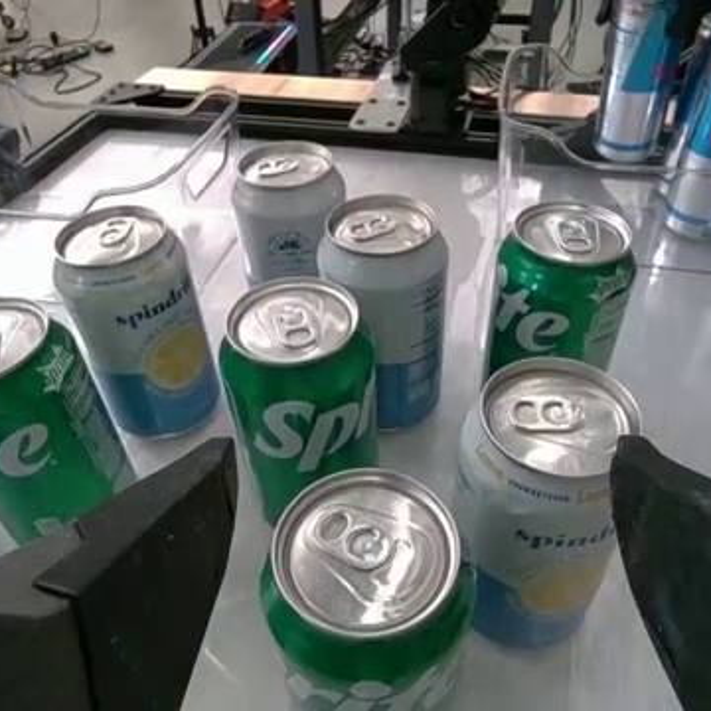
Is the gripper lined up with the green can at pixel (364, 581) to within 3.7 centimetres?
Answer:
No
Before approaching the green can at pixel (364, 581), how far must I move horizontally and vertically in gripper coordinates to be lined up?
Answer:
Left by 1.1 centimetres, down by 6.5 centimetres
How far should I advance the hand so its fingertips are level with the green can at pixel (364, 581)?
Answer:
5.2 centimetres
